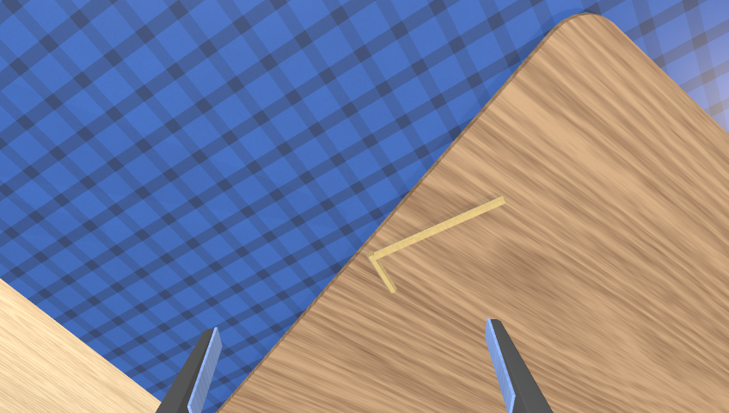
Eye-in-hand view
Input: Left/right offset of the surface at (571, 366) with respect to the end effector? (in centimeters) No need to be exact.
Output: Right: 9 centimeters.
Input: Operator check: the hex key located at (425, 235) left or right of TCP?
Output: Right.
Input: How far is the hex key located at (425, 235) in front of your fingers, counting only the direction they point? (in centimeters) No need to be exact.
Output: 3 centimeters.
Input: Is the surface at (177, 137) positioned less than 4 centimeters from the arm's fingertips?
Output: No.
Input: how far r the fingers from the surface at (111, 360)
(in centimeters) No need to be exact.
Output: 12 centimeters.
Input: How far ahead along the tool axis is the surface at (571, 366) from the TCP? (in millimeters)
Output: 38 millimeters.
